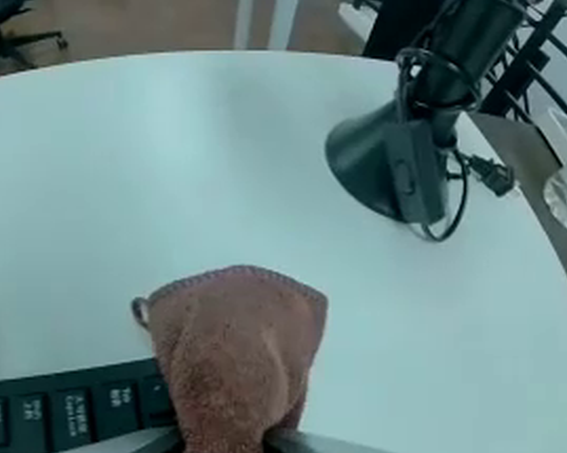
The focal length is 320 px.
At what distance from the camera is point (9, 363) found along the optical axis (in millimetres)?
106

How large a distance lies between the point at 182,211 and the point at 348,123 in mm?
142

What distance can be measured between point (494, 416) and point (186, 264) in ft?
0.651

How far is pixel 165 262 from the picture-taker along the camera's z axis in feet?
0.515

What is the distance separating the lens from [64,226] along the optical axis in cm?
15.2

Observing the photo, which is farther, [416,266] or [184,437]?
[416,266]

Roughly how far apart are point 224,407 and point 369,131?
18.9 centimetres

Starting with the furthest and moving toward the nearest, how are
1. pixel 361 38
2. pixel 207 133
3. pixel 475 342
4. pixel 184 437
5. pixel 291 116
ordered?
pixel 361 38
pixel 291 116
pixel 207 133
pixel 475 342
pixel 184 437

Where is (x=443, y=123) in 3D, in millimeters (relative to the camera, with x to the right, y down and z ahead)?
(94, -61, 183)

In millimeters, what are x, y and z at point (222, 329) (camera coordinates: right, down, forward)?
(-20, 35, 103)

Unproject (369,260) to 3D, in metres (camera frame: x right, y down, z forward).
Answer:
(0.052, 0.019, 0.191)

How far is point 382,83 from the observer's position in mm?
317

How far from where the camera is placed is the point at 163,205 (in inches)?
6.92

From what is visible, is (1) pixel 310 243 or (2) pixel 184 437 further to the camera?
(1) pixel 310 243

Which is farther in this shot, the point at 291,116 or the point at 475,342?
the point at 291,116

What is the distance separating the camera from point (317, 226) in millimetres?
194

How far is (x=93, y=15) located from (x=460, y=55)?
255.6 cm

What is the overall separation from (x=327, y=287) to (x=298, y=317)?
6.1 centimetres

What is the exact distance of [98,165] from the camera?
181 millimetres

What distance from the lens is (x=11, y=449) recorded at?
0.076m

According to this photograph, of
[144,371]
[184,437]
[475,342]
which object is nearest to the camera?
[184,437]

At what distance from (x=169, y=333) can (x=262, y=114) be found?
0.185 meters

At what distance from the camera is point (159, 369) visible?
0.359 ft
